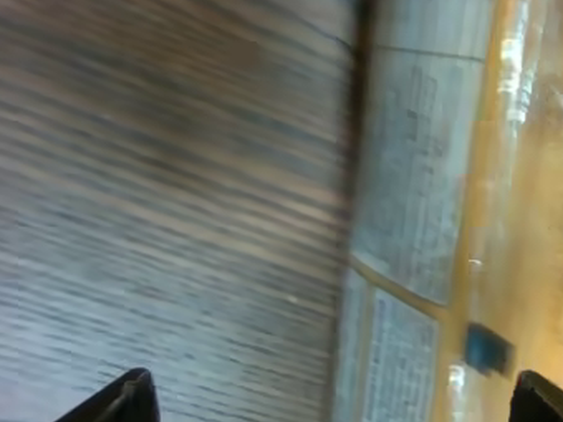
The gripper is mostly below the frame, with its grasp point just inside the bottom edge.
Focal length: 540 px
1. Calculate the tool-frame translation, excluding approach, that aligns the gripper with the packet at pixel 534,207.
A) left by 4.7 centimetres; up by 1.9 centimetres B) right by 4.7 centimetres; up by 1.9 centimetres
B) right by 4.7 centimetres; up by 1.9 centimetres
2. In the direction the fingers point, how far is the packet at pixel 534,207 ahead of the jaws?
A) 2.6 centimetres B) 4.1 centimetres
B) 4.1 centimetres
